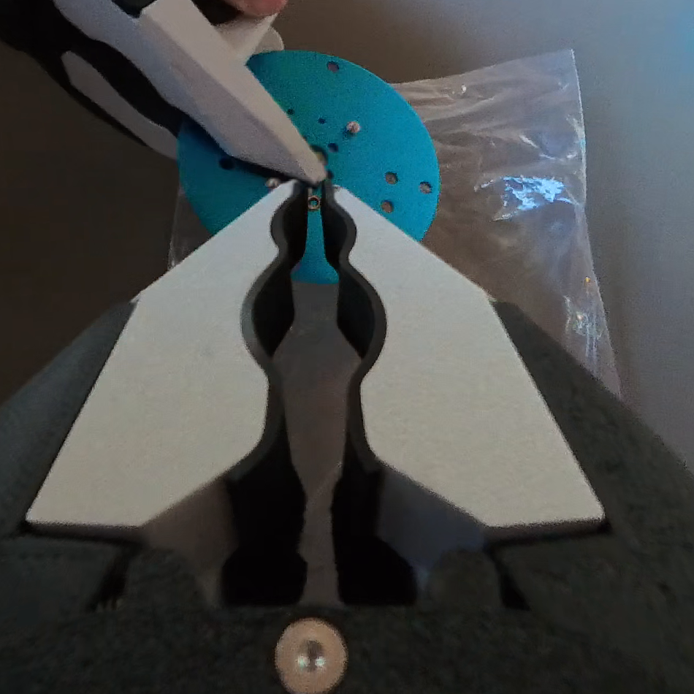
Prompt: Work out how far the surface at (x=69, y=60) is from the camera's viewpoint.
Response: 17.6 centimetres

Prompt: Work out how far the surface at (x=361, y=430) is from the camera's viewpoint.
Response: 7.7 centimetres

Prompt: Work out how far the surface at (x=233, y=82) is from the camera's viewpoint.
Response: 14.7 centimetres

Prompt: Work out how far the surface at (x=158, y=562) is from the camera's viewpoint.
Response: 6.3 centimetres

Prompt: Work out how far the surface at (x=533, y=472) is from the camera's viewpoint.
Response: 7.4 centimetres

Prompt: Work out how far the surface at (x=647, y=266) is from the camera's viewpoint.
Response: 25.5 centimetres

